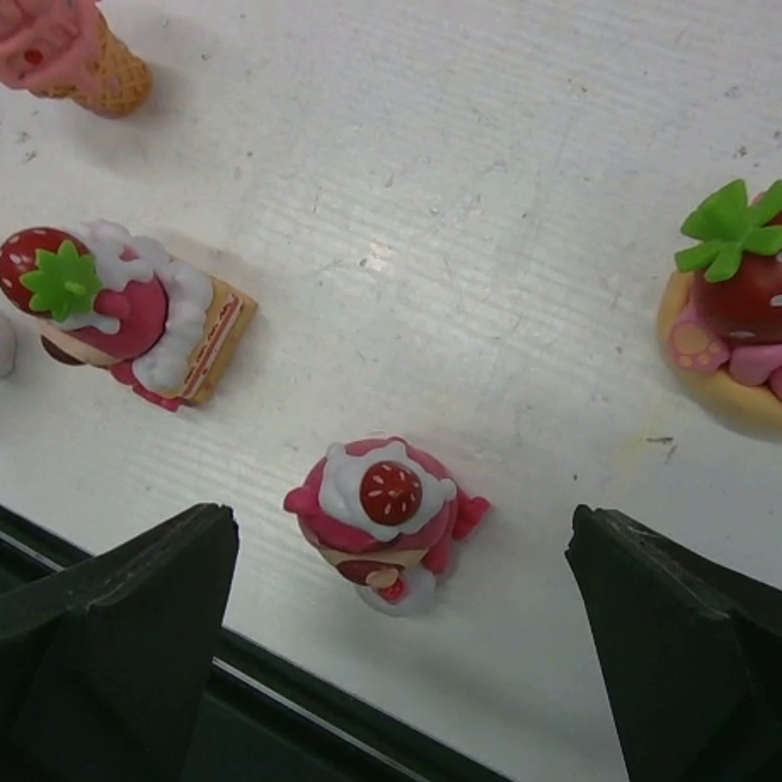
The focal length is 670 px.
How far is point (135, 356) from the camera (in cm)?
18.1
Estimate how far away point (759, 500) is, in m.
0.18
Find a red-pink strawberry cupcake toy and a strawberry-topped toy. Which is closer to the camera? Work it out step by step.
Red-pink strawberry cupcake toy: at (379, 506), depth ≈ 13.7 cm
Strawberry-topped toy: at (121, 307), depth ≈ 16.7 cm
Comparison: 13.7 < 16.7
Closer to the camera: red-pink strawberry cupcake toy
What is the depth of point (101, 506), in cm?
21.9
